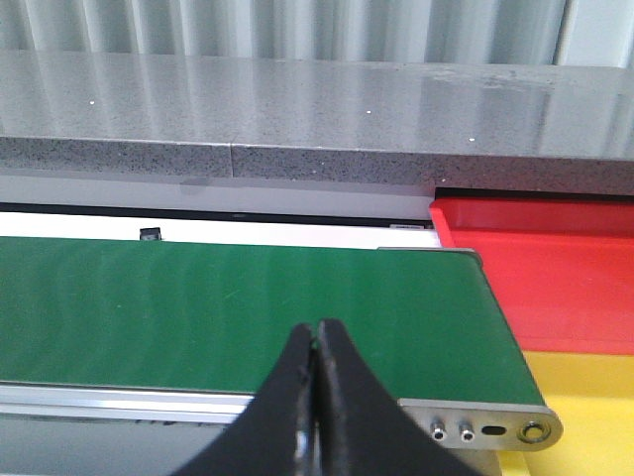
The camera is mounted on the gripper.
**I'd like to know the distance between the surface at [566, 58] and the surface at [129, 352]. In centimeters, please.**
About 98.3 cm

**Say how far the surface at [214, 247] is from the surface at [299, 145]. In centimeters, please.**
About 18.6 cm

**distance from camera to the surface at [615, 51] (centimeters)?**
About 94.2 cm

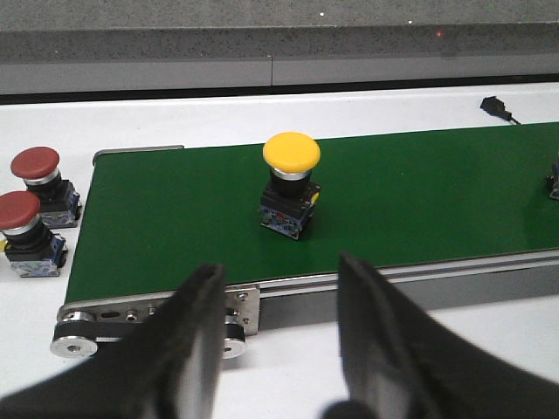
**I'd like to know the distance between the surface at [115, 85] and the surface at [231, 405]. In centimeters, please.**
About 41.7 cm

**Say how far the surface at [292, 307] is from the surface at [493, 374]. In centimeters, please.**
About 29.0 cm

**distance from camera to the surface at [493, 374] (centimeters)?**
About 6.7 cm

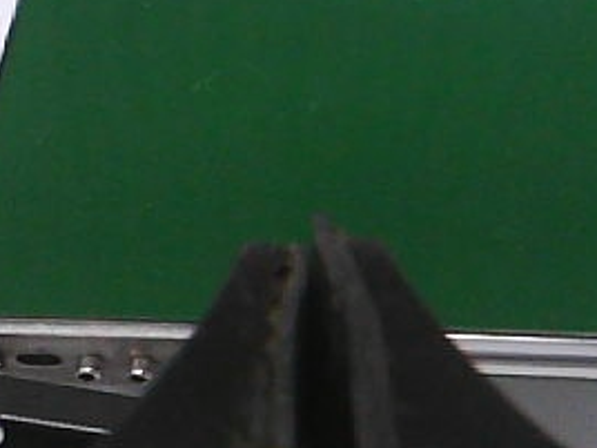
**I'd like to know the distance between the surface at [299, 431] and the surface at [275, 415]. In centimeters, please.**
About 2.4 cm

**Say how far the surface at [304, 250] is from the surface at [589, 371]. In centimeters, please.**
About 20.2 cm

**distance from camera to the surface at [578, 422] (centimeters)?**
About 36.4 cm

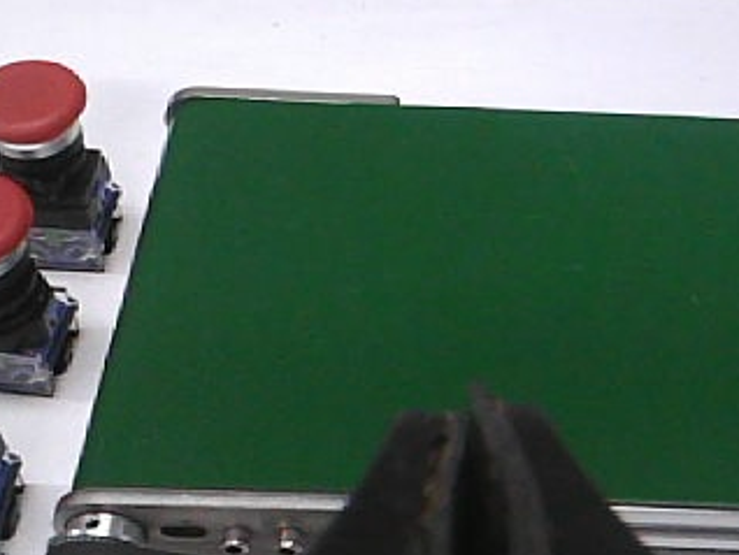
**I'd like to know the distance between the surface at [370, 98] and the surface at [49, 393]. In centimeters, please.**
About 14.7 cm

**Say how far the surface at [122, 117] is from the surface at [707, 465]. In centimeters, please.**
About 29.2 cm

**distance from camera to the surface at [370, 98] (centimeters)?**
About 39.2 cm

